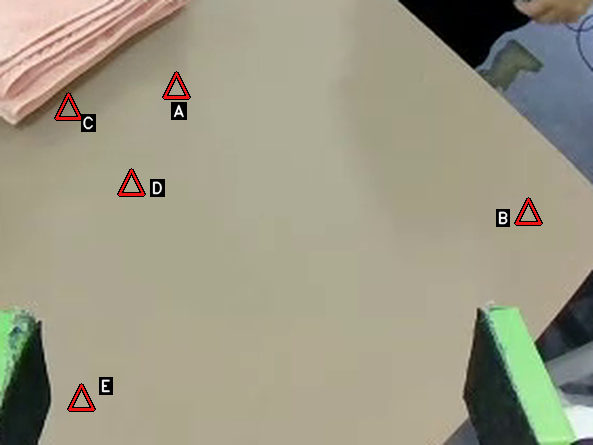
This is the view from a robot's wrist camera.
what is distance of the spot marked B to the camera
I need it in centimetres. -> 76.5
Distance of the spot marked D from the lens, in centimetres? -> 70.5
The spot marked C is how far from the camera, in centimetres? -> 71.9
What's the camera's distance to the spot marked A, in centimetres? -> 74.9
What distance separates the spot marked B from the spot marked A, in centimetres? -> 38.3
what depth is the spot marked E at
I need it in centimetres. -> 62.9
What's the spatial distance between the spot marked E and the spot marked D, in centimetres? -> 20.7
